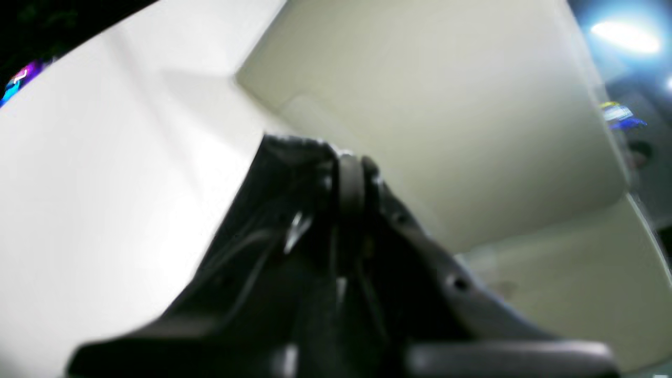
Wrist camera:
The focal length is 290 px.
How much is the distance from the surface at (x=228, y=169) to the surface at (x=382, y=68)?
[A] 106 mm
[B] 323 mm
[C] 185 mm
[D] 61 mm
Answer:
B
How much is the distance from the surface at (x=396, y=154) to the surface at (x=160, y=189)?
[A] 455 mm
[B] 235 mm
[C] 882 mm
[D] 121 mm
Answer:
A
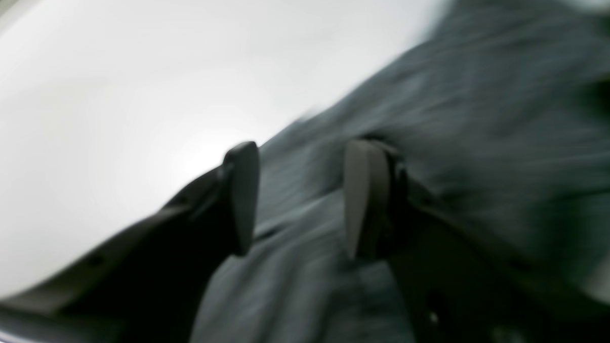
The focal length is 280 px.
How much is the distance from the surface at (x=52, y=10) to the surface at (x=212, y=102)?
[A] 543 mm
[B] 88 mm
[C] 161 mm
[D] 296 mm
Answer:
D
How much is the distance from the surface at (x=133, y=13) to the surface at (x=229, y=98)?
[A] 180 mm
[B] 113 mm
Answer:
A
